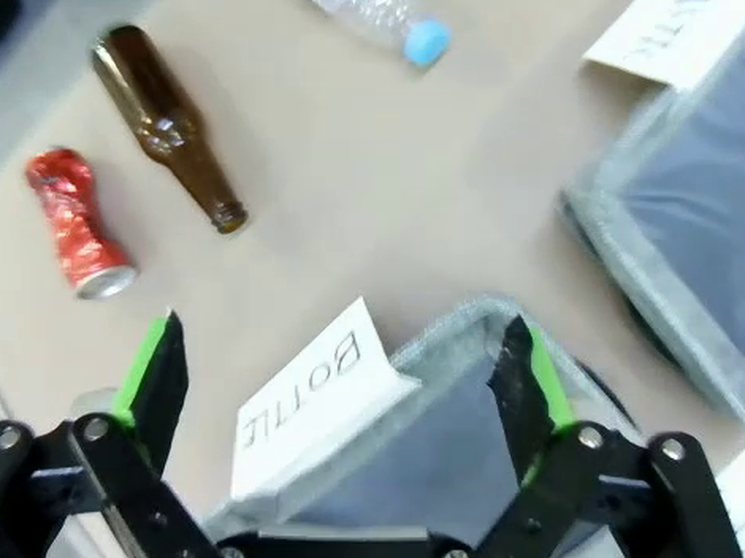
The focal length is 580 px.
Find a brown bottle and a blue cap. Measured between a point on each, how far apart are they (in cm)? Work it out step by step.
Brown bottle: at (164, 121), depth: about 41.3 cm
Blue cap: at (428, 38), depth: about 37.5 cm
Difference across the image: about 19.4 cm
Depth difference = 41.3 - 37.5 = 3.8 cm
Distance = sqrt(difference across the image^2 + depth difference^2) = sqrt(19.4^2 + 3.8^2) = 19.8 cm
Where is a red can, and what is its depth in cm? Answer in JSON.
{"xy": [97, 267], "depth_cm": 42.5}
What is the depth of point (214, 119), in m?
0.457
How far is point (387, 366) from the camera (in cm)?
30.8
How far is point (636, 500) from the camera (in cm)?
8.2
